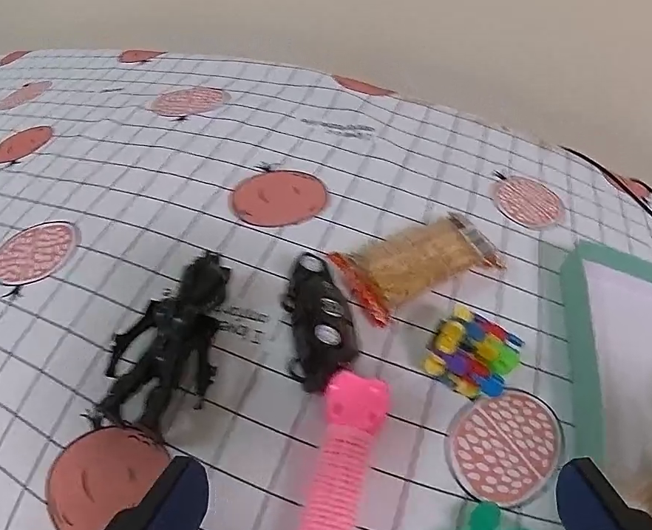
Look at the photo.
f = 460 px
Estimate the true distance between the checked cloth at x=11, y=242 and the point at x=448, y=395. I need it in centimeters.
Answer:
Between the checked cloth at x=11, y=242 and the point at x=448, y=395, the distance is 31.8 centimeters.
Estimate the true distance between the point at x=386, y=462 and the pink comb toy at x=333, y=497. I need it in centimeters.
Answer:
Between the point at x=386, y=462 and the pink comb toy at x=333, y=497, the distance is 4.4 centimeters.
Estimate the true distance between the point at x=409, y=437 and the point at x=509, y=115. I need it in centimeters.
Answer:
Between the point at x=409, y=437 and the point at x=509, y=115, the distance is 40.0 centimeters.
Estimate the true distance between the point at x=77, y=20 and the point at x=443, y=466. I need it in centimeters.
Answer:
Between the point at x=77, y=20 and the point at x=443, y=466, the distance is 76.3 centimeters.
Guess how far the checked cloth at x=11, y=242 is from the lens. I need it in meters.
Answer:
The checked cloth at x=11, y=242 has a depth from the camera of 0.280 meters.
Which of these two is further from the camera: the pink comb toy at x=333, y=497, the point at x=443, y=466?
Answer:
Of the pink comb toy at x=333, y=497 and the point at x=443, y=466, the one farther from the camera is the point at x=443, y=466.
